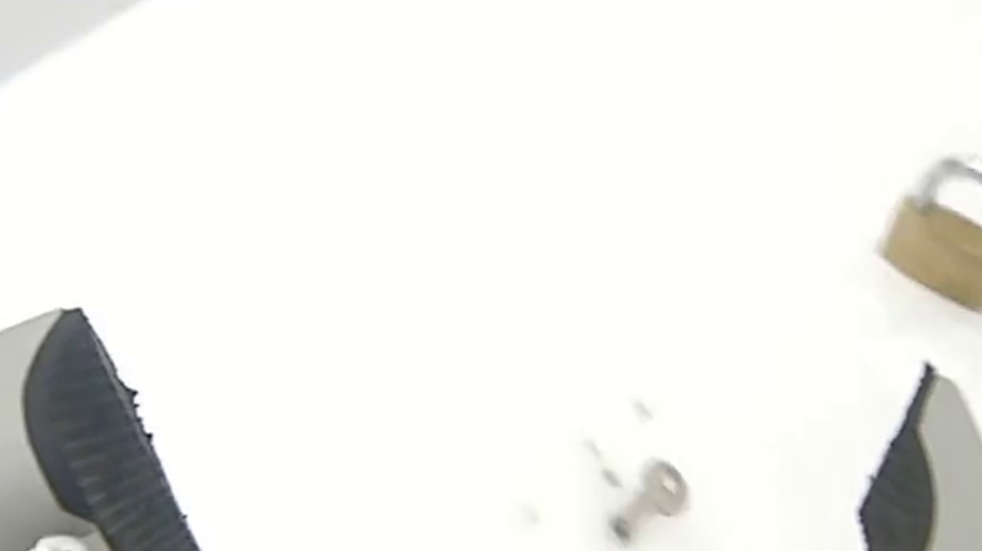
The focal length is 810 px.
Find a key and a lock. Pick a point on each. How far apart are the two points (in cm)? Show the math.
Key: at (651, 498), depth ~ 27.9 cm
Lock: at (957, 238), depth ~ 28.4 cm
Offset in the image plane ~ 14.4 cm
Depth offset = 28.4 - 27.9 = 0.5 cm
Distance = sqrt(offset in the image plane**2 + depth offset**2) = sqrt(14.4**2 + 0.5**2) = 14.4 cm
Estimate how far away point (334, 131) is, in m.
0.389
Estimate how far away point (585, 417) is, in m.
0.298
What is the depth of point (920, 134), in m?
0.340
